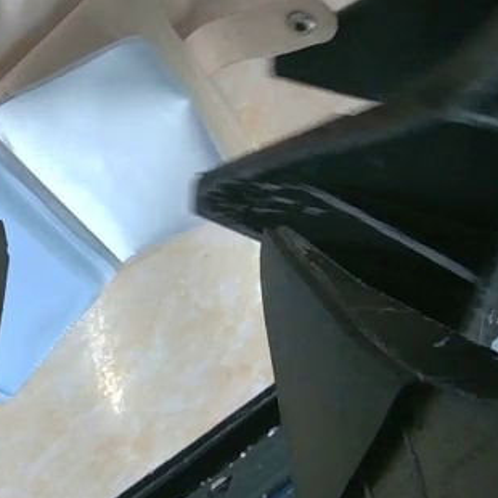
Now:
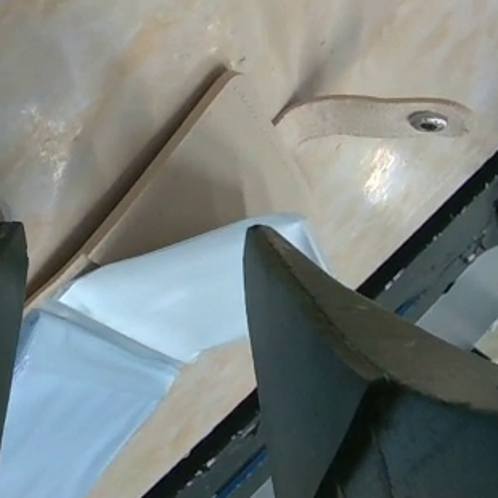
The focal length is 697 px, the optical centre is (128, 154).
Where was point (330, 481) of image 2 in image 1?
on the gripper
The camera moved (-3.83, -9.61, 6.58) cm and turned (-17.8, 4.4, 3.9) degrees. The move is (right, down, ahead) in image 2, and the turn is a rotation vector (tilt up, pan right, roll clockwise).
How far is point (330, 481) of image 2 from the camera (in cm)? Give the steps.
Same point in image 1: it moves with the camera, so can't triangulate
Depth ≈ 8.0 cm
